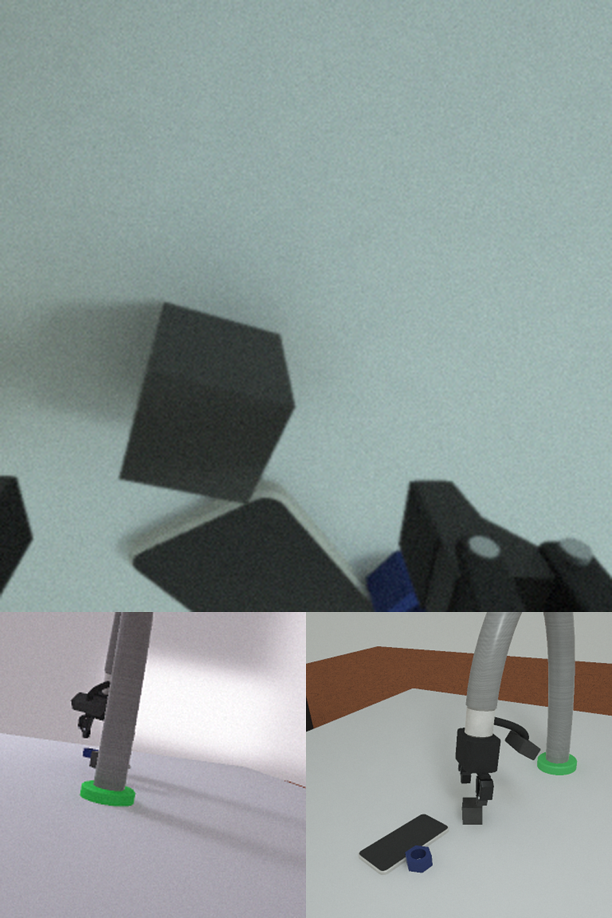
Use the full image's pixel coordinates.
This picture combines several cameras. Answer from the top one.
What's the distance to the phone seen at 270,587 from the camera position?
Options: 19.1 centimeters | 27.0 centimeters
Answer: 19.1 centimeters
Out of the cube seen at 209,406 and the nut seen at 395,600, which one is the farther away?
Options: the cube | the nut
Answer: the nut
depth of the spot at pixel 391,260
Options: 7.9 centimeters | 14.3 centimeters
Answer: 14.3 centimeters
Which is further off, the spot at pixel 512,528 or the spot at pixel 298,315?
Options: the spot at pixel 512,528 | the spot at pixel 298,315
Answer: the spot at pixel 512,528
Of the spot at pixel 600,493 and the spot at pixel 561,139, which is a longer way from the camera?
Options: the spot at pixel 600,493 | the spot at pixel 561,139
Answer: the spot at pixel 600,493
